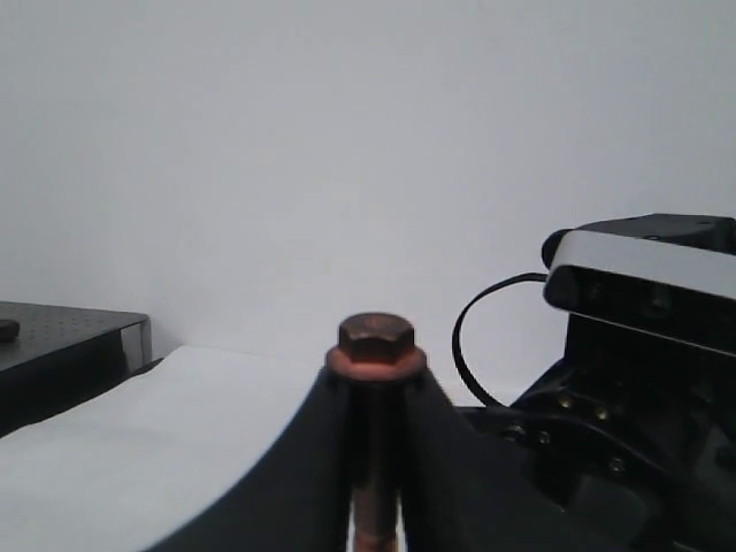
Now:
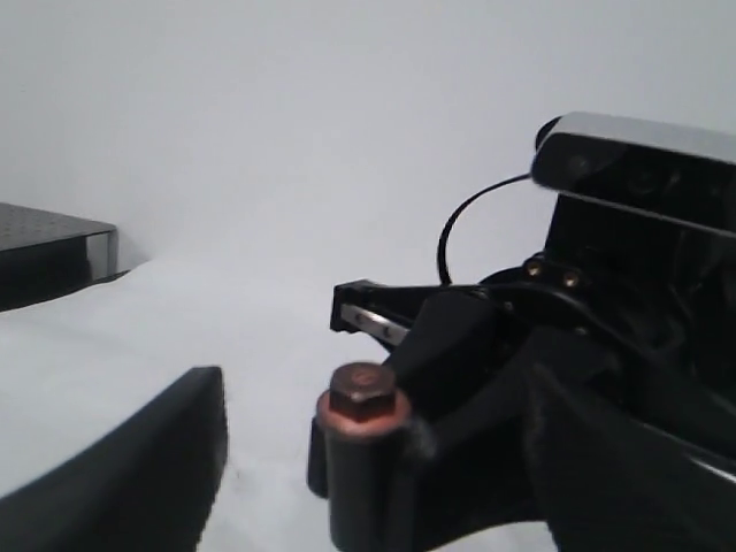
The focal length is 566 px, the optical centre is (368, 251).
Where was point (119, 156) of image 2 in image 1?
[146, 249]
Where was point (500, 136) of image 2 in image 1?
[509, 193]
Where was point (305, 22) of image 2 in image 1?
[311, 108]
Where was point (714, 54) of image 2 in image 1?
[705, 96]
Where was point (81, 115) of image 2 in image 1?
[108, 215]
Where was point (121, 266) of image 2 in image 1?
[155, 354]
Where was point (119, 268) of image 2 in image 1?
[153, 357]
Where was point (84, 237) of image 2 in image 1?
[119, 330]
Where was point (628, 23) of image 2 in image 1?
[617, 76]
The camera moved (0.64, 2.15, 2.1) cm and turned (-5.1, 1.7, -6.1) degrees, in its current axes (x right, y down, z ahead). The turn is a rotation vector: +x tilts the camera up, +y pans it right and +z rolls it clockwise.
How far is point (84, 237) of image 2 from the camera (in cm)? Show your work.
In image 1: (119, 330)
Lens distortion: small
Without the rotation = (119, 330) rotated by (5.1, -1.7, 6.1) degrees = (96, 252)
Shift in y = 252 - 237 = 15 px
Pixels from centre = 252 - 251 = 1 px
Depth = (focal length · move down - pixels from centre · move ahead) / shift = (566 · 2.15 - 1 · 2.1) / 15 = (1216.9 - 2.1) / 15 = 1214.8 / 15 = 81.0 cm
